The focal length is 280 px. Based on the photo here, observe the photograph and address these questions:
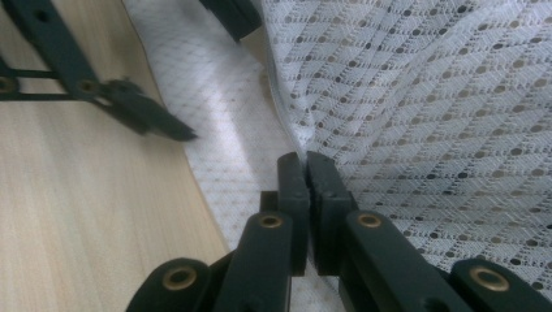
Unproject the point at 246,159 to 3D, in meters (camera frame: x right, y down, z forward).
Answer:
(-0.015, 0.002, 0.145)

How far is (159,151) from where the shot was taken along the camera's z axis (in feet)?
0.472

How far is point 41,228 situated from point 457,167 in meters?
0.185

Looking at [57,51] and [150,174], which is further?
[150,174]

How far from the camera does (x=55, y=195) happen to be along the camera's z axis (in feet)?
0.449

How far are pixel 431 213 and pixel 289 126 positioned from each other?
0.228 ft

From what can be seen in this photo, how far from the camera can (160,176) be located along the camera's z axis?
0.140 metres

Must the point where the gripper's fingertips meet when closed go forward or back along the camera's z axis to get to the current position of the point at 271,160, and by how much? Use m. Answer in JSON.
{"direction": "forward", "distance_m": 0.027}

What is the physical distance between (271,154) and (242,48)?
0.219 ft

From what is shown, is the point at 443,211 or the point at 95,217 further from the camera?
the point at 95,217

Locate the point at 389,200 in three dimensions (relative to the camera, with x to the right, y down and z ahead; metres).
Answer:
(0.052, 0.020, 0.128)

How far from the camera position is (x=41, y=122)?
0.147m

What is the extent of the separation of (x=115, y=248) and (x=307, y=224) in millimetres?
102

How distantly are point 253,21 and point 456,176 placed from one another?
12.3cm

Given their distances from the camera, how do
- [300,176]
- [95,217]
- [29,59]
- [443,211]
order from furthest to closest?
[29,59], [95,217], [443,211], [300,176]

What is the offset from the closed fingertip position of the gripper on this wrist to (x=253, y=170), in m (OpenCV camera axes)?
(-0.020, 0.001, 0.027)

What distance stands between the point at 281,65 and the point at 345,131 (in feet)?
0.149

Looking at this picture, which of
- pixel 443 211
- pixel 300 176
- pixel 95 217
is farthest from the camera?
pixel 95 217

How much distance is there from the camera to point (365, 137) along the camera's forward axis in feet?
0.446

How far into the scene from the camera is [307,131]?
4.87 inches

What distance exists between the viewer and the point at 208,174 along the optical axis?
0.144m

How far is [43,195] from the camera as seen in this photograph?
0.449 feet

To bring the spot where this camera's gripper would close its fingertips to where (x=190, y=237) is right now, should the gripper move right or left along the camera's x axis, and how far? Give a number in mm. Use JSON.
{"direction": "left", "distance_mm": 49}

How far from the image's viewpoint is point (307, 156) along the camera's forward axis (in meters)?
0.107

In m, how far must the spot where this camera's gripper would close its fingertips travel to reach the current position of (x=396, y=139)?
0.047

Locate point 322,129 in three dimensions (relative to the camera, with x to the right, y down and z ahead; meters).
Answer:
(0.023, -0.013, 0.141)
